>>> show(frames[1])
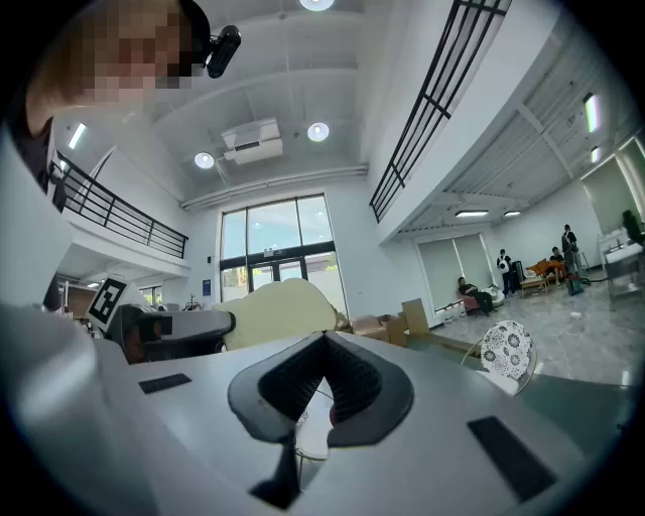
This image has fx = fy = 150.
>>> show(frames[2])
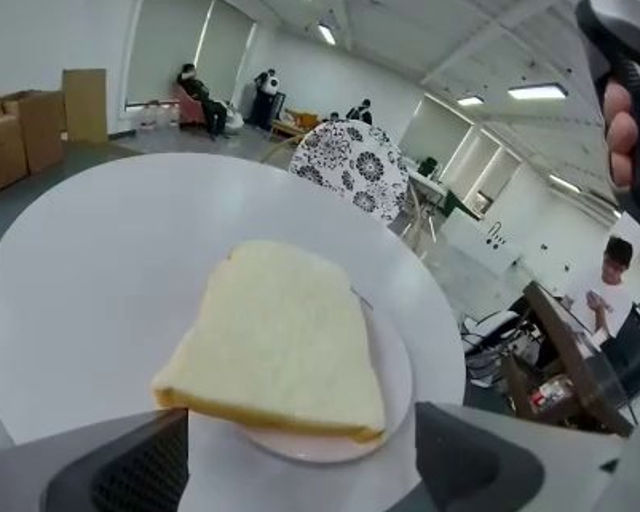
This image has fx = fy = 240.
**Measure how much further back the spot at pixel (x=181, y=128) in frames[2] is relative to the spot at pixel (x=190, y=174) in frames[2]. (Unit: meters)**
3.32 m

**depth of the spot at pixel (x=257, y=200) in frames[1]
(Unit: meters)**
4.40 m

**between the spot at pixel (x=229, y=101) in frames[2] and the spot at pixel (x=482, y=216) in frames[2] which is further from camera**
the spot at pixel (x=482, y=216) in frames[2]

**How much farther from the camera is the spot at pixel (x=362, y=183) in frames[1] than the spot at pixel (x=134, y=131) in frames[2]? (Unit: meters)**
1.74 m

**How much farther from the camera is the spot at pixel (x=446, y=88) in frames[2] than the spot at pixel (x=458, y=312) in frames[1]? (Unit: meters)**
1.45 m

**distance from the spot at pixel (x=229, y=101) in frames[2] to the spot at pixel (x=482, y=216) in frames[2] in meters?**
7.22 m

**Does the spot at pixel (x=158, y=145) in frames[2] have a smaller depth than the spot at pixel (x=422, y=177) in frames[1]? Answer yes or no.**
no

